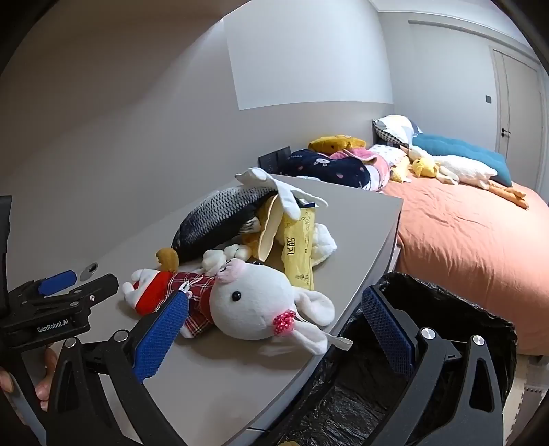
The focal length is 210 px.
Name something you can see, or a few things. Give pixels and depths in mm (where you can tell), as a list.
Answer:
- teal cushion [460,148]
- yellow duck plush [424,168]: 1115 mm
- black liner [457,317]
- white goose plush [463,170]

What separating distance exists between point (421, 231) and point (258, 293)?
0.828m

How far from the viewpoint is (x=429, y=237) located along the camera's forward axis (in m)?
0.688

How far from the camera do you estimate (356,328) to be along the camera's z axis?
10.92 inches

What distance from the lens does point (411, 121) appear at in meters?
1.528

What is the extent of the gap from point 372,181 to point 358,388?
30.16 inches

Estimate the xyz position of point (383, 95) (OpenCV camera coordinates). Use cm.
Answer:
(116.6, -145.5, 168.3)

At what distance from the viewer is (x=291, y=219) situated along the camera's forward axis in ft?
0.922

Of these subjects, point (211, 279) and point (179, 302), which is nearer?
point (179, 302)

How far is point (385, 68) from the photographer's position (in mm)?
1659

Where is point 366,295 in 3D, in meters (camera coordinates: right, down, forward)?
(0.050, 0.035, 0.104)

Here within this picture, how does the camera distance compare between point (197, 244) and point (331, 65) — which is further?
point (331, 65)

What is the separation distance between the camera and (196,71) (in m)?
0.429

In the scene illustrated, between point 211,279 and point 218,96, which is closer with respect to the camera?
point 211,279

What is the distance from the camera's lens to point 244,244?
1.054ft

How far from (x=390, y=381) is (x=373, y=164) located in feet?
2.796

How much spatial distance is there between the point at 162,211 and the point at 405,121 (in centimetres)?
206.0

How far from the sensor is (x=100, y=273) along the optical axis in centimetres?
33.7
